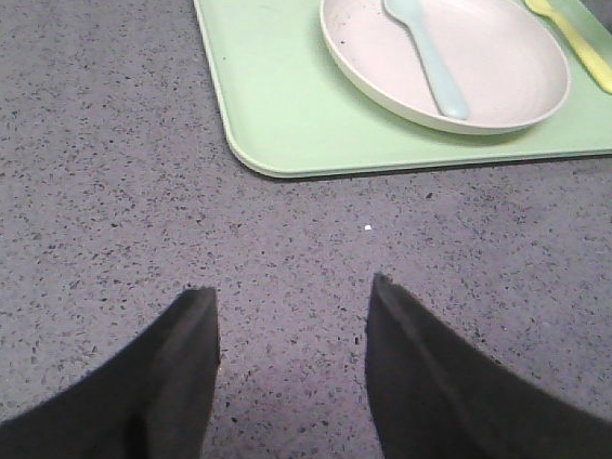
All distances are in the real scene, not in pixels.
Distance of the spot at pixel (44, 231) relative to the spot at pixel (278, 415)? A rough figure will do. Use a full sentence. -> The distance from the spot at pixel (278, 415) to the spot at pixel (44, 231) is 15 centimetres.
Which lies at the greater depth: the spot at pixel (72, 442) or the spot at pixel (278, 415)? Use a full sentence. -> When the spot at pixel (72, 442) and the spot at pixel (278, 415) are compared by camera distance, the farther is the spot at pixel (278, 415).
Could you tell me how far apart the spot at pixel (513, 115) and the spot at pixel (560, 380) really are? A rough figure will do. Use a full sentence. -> Taking depth into account, the spot at pixel (513, 115) and the spot at pixel (560, 380) are 19 centimetres apart.
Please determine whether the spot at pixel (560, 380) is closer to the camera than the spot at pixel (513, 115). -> Yes
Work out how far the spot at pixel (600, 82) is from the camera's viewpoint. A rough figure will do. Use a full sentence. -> In this image, the depth of the spot at pixel (600, 82) is roughly 45 centimetres.
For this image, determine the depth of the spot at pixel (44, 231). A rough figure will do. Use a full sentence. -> The camera is separated from the spot at pixel (44, 231) by 27 centimetres.
